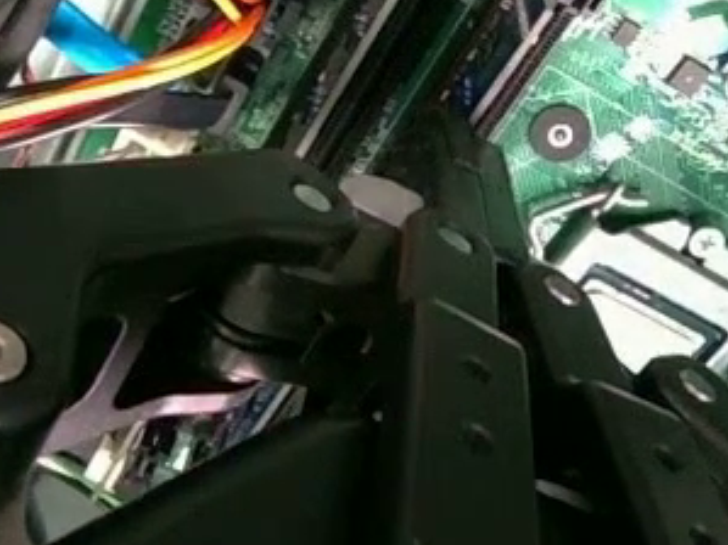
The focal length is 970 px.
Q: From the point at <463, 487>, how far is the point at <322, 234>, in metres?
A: Close to 0.04 meters.
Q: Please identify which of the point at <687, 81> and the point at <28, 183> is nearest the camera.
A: The point at <28, 183> is in front.
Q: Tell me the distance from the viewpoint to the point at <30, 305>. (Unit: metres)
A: Approximately 0.08 meters.
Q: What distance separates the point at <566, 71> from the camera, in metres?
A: Estimated at 0.18 meters.
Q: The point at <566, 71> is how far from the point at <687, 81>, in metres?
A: Roughly 0.02 meters in a straight line.
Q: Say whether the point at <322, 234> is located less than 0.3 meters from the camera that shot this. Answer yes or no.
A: yes
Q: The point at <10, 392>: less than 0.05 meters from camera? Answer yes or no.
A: no
